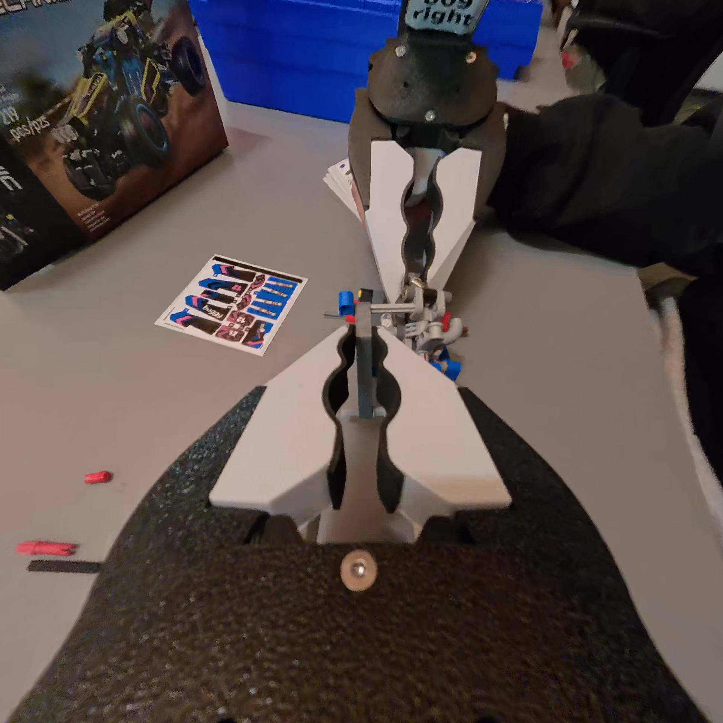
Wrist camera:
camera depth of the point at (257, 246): 26.6 cm
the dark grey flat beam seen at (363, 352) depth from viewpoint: 14.7 cm
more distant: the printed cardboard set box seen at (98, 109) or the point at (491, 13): the point at (491, 13)
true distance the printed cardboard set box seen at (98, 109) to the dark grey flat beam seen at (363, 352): 28.0 cm
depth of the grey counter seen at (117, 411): 18.3 cm
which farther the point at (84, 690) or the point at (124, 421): the point at (124, 421)
